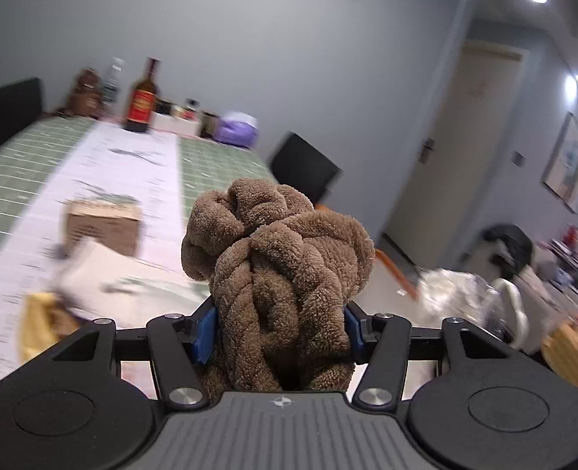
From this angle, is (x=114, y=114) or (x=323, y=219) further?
(x=114, y=114)

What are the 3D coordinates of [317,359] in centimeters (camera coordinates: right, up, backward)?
(1.0, -4.4, -10.8)

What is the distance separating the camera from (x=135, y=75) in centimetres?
95.7

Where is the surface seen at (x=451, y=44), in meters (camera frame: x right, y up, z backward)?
(0.815, 0.934, -1.258)

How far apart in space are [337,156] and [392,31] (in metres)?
0.638

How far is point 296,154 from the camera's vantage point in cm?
103.4

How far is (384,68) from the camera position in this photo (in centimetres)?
124.4

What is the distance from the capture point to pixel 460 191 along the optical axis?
2307 mm

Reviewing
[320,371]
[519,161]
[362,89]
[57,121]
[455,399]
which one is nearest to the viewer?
[455,399]

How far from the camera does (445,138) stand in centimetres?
250.7

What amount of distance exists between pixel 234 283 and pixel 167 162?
762mm

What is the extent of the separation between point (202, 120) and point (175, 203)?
0.602 meters

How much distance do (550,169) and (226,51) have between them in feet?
9.033

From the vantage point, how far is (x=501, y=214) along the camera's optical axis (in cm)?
217.8

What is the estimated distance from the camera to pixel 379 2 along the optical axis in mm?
1068

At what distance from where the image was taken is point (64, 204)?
461mm

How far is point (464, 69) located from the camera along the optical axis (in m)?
2.291

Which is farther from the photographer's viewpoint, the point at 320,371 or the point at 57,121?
the point at 57,121

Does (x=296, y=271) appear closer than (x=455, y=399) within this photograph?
No

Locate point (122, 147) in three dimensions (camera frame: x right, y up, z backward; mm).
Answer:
(-447, 232, -767)

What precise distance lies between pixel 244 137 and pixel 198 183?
1.511 ft

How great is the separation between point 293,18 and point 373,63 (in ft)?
1.317

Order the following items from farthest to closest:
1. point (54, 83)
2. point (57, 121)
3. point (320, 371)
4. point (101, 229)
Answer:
1. point (54, 83)
2. point (57, 121)
3. point (101, 229)
4. point (320, 371)
